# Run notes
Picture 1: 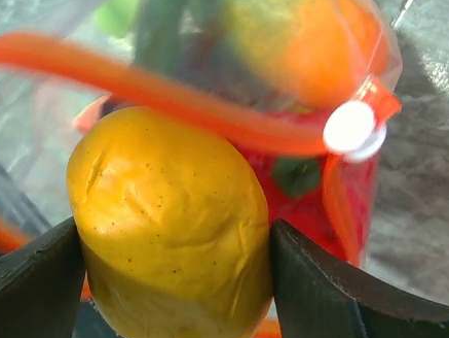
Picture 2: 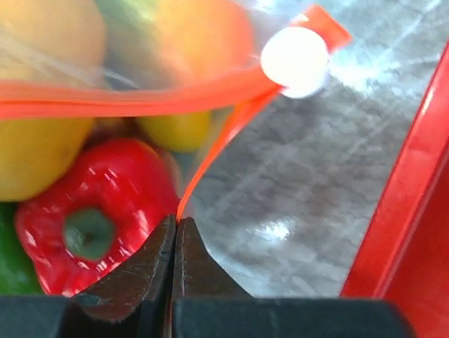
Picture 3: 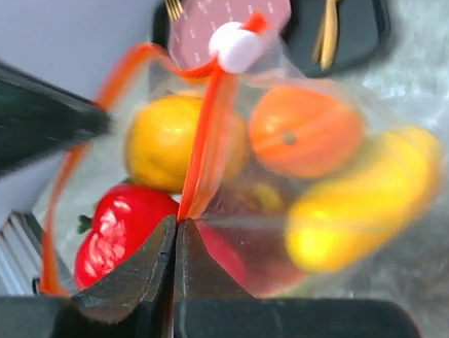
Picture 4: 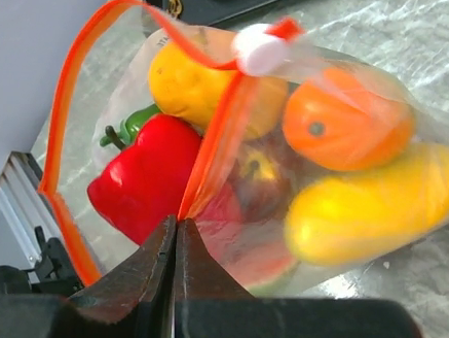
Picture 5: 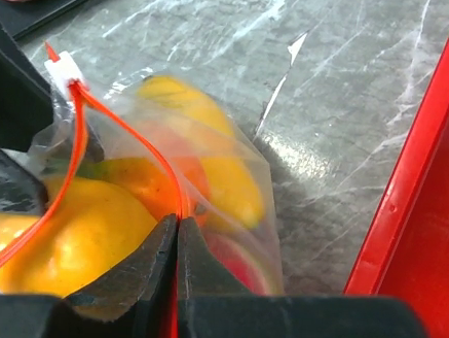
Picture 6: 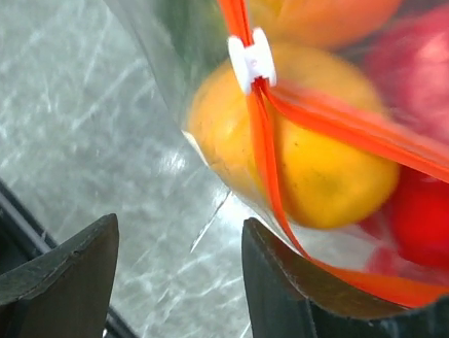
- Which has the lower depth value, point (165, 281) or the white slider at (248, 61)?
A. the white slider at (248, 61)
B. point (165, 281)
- A
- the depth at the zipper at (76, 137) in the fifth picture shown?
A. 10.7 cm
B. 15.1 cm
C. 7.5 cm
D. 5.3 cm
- B
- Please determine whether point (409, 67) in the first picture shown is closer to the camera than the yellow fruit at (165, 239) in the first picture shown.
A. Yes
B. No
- B
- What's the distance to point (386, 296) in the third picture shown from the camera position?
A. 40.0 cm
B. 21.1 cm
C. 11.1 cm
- A
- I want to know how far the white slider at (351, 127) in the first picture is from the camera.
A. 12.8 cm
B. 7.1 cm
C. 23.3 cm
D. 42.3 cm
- A
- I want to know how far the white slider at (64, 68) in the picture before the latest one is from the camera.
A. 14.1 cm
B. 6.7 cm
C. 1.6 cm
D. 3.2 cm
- A
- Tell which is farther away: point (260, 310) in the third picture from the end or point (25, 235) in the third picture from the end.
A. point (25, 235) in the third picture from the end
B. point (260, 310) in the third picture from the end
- A
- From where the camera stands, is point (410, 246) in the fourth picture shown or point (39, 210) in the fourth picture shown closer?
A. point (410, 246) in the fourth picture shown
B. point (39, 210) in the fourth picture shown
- A
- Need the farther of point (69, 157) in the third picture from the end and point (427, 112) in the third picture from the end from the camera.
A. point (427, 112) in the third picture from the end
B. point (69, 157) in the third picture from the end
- B
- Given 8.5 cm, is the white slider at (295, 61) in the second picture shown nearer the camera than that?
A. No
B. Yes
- A
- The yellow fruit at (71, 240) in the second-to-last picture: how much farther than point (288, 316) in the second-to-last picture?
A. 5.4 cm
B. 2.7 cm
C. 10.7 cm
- C
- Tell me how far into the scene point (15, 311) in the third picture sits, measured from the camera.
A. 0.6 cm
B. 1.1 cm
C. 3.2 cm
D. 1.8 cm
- C
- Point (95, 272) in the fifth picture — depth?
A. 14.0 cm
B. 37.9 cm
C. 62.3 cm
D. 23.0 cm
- A
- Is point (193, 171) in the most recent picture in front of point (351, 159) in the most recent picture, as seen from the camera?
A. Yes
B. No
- B
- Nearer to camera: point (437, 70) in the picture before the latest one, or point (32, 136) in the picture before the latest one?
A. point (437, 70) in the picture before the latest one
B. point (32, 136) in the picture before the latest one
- B
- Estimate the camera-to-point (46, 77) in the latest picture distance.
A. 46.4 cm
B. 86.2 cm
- A
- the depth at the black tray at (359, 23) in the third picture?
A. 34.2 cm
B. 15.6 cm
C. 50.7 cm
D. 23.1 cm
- C
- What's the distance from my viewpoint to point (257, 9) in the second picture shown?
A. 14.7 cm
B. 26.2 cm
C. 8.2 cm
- B
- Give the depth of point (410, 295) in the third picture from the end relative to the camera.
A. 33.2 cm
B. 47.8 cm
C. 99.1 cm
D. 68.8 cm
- A
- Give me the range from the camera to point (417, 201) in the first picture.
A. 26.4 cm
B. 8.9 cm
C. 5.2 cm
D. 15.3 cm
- A
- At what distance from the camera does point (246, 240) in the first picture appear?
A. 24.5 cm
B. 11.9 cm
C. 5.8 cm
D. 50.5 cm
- B
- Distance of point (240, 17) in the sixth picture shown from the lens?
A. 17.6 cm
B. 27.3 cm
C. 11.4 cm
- C
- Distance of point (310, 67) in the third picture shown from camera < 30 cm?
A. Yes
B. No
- B
